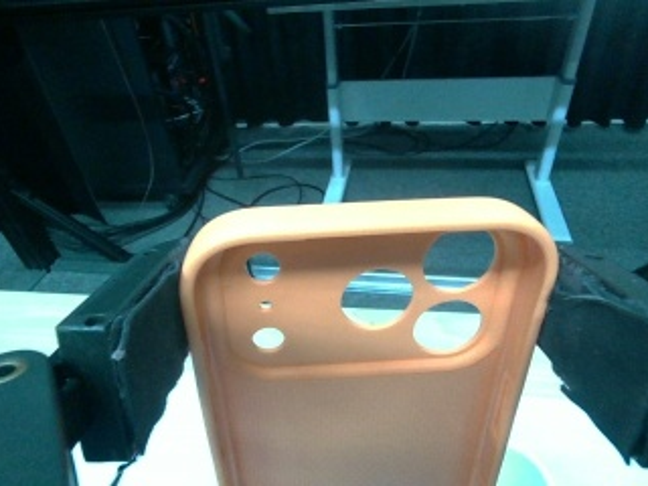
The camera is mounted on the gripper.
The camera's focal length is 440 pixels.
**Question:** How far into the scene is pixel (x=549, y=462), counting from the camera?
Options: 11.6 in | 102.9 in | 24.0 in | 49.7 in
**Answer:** 11.6 in

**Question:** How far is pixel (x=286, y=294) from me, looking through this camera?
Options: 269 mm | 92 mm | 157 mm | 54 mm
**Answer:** 92 mm

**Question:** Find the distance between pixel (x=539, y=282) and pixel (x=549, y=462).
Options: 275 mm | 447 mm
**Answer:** 275 mm

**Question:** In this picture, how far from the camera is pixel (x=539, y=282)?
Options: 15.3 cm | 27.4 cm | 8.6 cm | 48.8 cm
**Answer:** 8.6 cm

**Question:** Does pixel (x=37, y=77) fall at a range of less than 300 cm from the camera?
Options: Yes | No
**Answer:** Yes

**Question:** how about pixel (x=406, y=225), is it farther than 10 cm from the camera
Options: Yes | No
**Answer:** No

